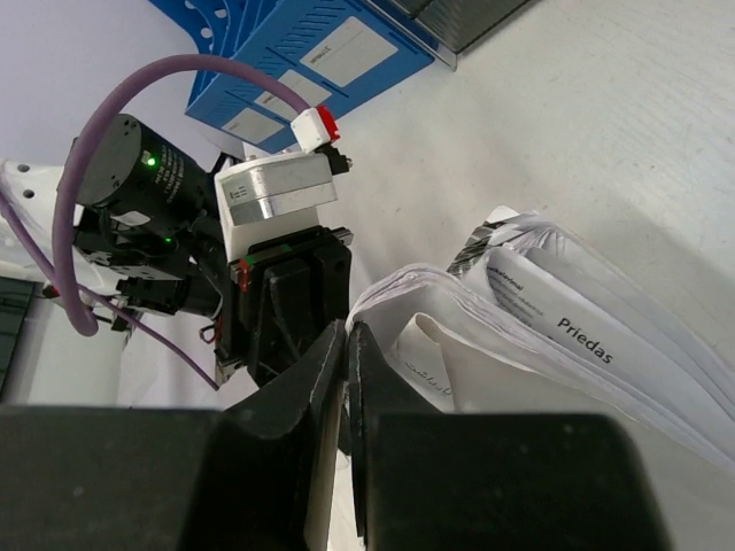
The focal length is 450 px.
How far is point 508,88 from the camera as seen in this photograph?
0.315 meters

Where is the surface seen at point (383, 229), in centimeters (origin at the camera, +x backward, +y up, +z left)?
(-39.0, 4.6, -1.3)

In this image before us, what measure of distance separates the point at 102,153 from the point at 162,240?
82 millimetres

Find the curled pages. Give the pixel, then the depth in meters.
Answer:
(551,311), 0.176 meters

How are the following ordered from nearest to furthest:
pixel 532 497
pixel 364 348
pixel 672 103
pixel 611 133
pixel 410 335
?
pixel 532 497 < pixel 364 348 < pixel 410 335 < pixel 672 103 < pixel 611 133

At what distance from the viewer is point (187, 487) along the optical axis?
3.1 cm

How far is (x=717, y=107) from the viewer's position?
0.679ft

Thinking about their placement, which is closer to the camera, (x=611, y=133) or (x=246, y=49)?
(x=611, y=133)

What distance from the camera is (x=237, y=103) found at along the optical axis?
51.1cm

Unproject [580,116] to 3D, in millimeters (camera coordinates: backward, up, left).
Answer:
(-264, 98, -126)

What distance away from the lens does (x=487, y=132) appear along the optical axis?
1.052ft

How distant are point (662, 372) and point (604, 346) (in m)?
0.027

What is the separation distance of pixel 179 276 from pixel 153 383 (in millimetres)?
572

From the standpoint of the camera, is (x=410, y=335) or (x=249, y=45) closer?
(x=410, y=335)

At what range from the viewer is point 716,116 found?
0.206 meters

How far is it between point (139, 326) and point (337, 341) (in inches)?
19.85

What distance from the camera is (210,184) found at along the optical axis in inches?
11.36

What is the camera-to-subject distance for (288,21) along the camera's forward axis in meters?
0.370
